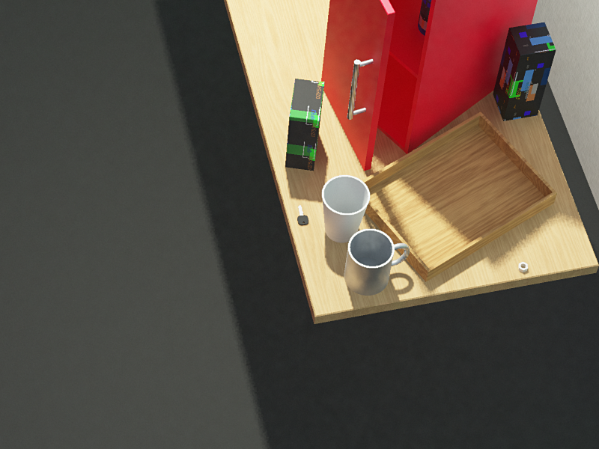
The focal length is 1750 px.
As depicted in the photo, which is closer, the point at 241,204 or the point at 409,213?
the point at 409,213

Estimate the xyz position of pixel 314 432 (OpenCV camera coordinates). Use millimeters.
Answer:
(32, 457, 3861)

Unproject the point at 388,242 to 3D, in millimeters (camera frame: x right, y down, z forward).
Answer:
(161, 32, 3164)

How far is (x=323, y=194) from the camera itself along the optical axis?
10.436ft

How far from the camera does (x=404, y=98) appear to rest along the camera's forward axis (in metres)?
3.443

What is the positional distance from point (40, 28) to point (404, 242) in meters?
1.567

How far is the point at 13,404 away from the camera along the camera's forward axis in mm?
3857

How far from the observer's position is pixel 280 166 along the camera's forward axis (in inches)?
131.88

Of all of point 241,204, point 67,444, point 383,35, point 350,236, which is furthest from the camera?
point 241,204

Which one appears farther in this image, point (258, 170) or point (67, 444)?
point (258, 170)

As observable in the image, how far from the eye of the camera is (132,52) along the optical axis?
173.59 inches

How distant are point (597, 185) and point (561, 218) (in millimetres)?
919

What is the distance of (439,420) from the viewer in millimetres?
3894

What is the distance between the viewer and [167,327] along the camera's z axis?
3.984 m

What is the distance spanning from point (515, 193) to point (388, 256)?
1.031ft

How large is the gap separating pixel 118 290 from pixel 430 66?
116.0cm

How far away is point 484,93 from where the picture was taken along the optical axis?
3.454 meters
